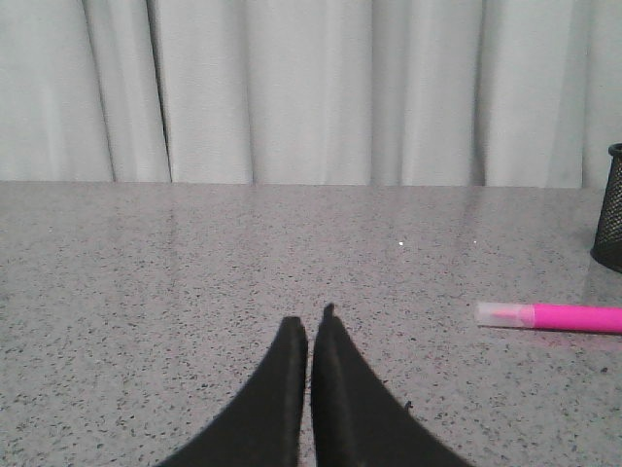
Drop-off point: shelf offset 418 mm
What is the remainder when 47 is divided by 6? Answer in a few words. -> The remainder is 5
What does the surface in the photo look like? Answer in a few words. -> Grey, speckled tabletop
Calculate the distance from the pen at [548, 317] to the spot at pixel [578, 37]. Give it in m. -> A string stretched from the pen at [548, 317] to the spot at pixel [578, 37] would measure 0.426 m.
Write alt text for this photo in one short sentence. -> A dark gripper reaches over a speckled grey surface with a bright pink pen-like object and part of a black container at the right.
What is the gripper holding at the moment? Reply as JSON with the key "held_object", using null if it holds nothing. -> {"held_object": null}
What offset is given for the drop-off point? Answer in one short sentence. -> The drop-off point's shelf offset is 418 mm.
